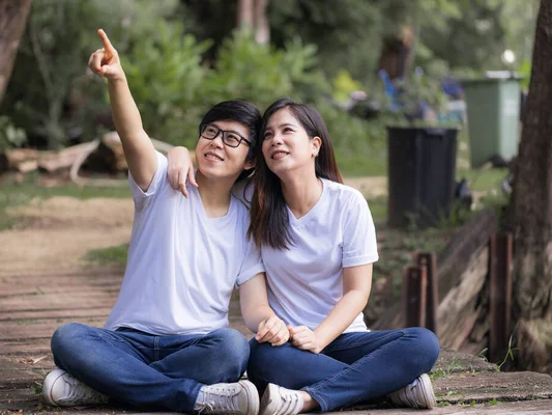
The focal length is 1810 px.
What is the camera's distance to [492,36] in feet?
204

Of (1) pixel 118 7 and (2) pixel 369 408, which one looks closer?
(2) pixel 369 408

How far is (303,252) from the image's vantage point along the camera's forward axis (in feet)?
24.4

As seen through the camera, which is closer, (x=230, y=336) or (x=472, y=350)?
(x=230, y=336)

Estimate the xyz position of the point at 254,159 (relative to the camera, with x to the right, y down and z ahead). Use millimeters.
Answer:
(-93, -205, 7702)

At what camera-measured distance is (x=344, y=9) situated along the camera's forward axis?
1522 inches

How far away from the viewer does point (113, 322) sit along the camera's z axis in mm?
7372

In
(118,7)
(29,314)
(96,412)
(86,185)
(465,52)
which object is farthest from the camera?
(465,52)

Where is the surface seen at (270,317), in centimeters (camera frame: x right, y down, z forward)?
(-2, 43, 711)

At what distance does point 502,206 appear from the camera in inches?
581

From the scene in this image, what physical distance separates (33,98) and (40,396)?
21.5 m

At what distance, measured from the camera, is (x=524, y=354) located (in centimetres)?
1325

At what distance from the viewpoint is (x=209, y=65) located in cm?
4053

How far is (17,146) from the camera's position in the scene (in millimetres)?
27491

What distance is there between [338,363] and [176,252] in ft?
2.59

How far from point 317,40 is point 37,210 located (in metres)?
21.0

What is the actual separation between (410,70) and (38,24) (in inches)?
1181

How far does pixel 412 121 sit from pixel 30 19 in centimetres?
1102

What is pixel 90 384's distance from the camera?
6836 mm

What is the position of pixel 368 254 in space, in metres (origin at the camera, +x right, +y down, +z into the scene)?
(0.38, 0.19, 7.39)

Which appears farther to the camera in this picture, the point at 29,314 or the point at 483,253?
the point at 483,253

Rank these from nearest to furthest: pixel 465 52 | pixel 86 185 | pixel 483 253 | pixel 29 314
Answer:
pixel 29 314 < pixel 483 253 < pixel 86 185 < pixel 465 52

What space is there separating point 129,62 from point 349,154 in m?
4.69
